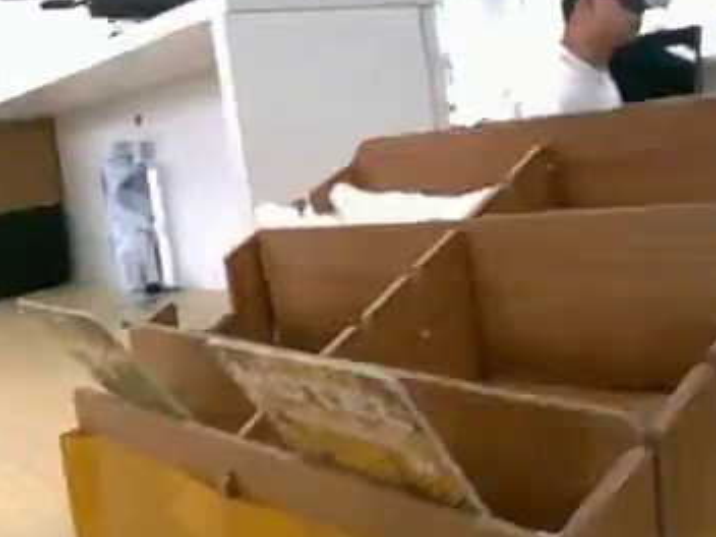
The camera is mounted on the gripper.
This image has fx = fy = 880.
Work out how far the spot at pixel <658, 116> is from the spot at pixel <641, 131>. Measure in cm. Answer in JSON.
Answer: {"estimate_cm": 0.7}
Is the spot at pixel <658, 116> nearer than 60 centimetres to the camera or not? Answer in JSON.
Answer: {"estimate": true}
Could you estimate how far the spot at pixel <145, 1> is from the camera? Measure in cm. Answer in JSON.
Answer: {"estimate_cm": 65.9}
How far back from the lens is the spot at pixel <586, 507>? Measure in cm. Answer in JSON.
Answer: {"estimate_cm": 16.0}
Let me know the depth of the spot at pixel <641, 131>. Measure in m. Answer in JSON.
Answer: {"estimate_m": 0.286}
